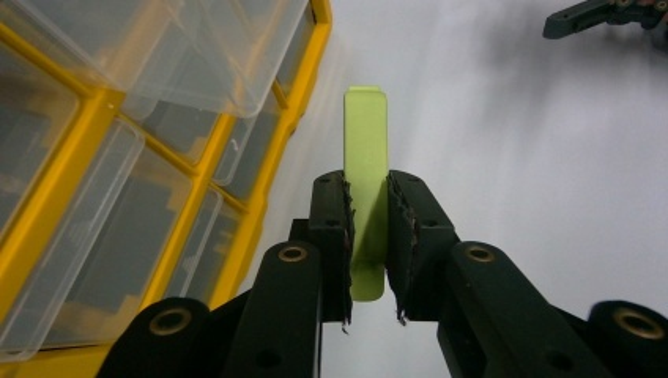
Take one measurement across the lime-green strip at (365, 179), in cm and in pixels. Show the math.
Real size ≈ 6.4 cm
Edge pixels: (365, 87), (365, 300)
Apparent size = 300 - 87 = 213 px
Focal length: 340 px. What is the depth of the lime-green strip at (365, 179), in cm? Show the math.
Depth = focal length · real size / apparent size = 340 · 6.4 / 213 = 10.2 cm
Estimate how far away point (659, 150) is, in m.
0.32
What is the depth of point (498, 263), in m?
0.07
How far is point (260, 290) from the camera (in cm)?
6.3
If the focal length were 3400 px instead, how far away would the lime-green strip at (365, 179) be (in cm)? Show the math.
Depth = focal length · real size / apparent size = 3400 · 6.4 / 213 = 102.2 cm
